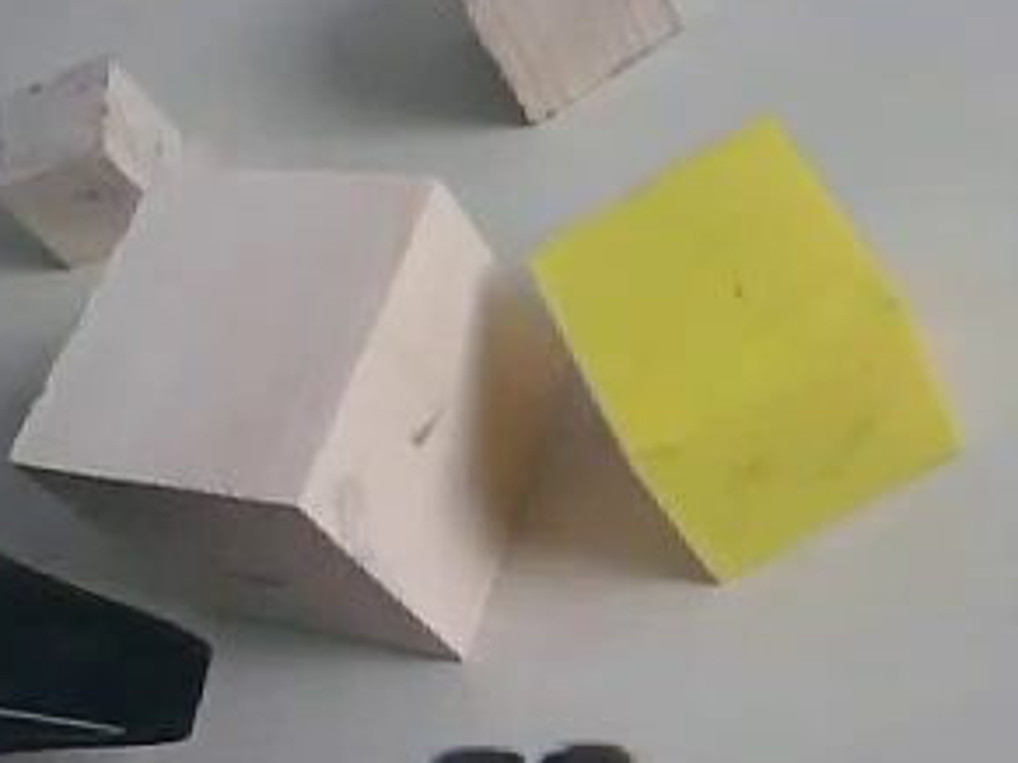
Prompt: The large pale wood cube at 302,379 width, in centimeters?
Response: 10.8 centimeters

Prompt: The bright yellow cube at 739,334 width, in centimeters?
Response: 6.0 centimeters

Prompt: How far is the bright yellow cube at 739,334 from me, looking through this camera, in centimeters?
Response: 33.9 centimeters

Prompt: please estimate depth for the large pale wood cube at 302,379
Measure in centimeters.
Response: 35.2 centimeters

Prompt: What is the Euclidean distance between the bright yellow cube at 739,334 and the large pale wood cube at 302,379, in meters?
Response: 0.089 meters

